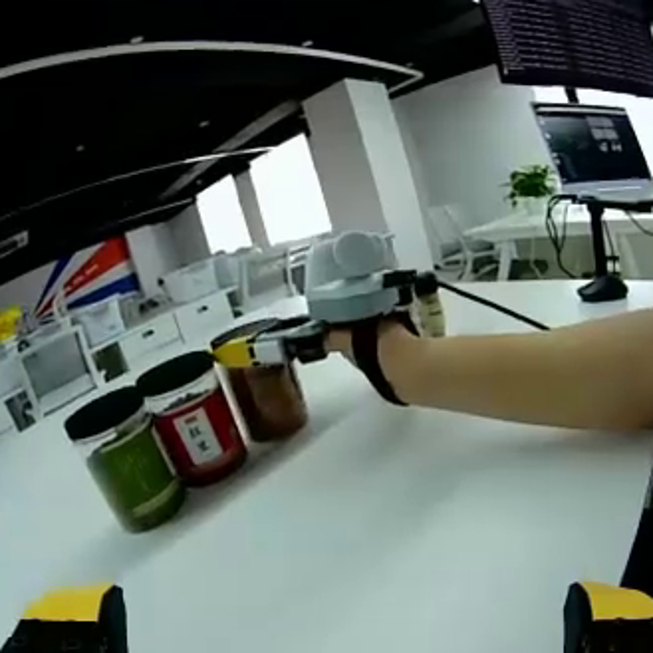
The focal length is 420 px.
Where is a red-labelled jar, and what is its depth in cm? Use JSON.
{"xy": [195, 421], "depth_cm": 38.8}
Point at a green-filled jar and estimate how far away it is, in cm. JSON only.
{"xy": [112, 431], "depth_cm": 32.1}
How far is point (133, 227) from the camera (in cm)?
615.9
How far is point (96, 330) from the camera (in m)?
2.120
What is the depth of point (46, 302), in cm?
591.3
